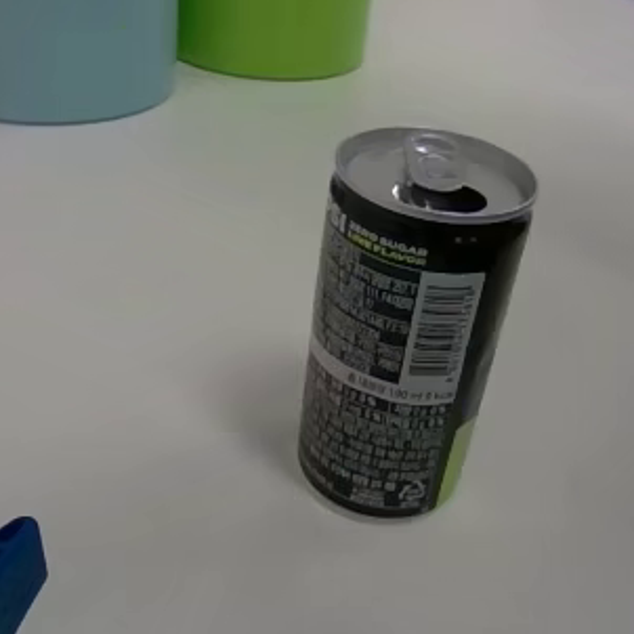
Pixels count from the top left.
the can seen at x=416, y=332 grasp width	5 centimetres
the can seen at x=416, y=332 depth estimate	21 centimetres
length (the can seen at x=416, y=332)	11 centimetres
